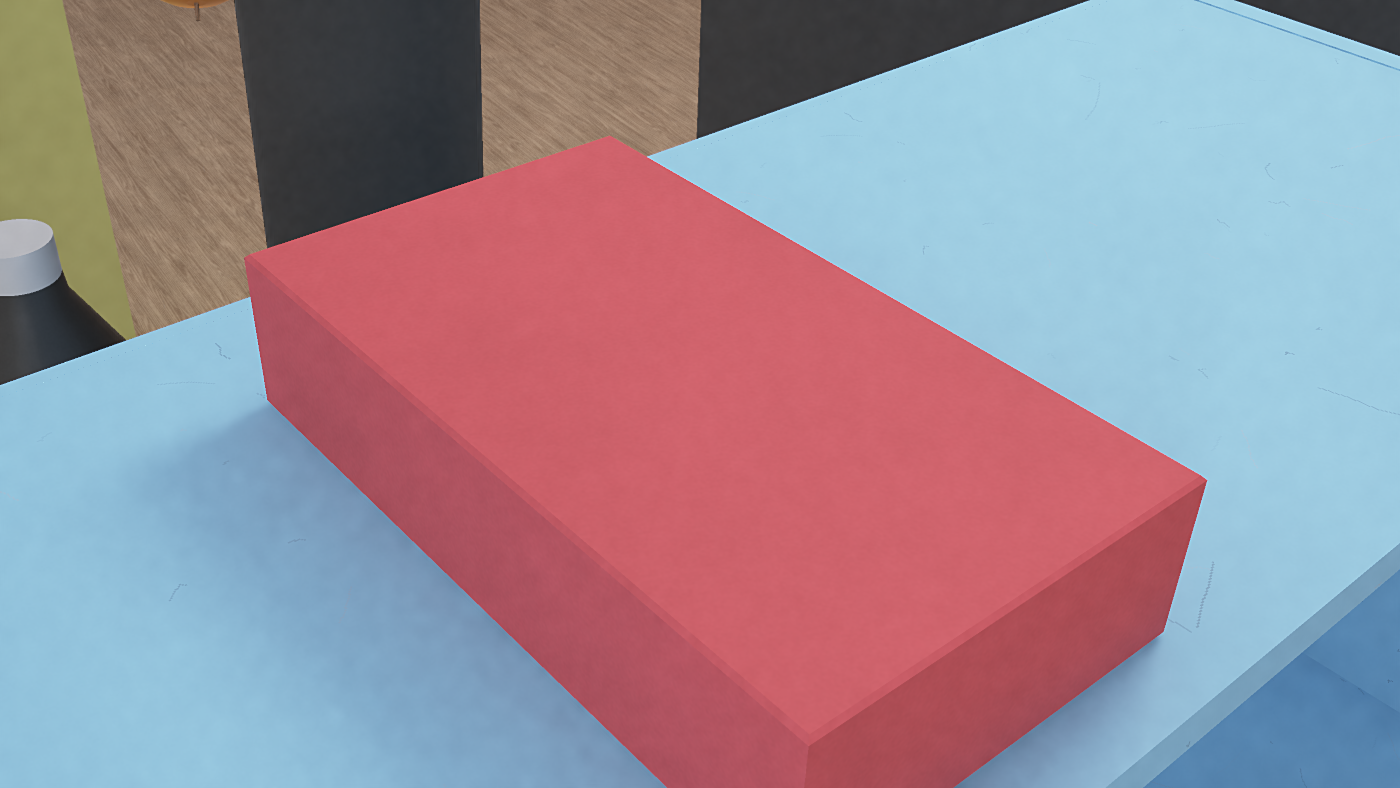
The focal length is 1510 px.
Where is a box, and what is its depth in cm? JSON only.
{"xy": [721, 475], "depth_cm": 21.8}
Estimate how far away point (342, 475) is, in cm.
26.7
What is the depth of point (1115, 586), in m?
0.218
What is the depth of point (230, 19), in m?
3.342
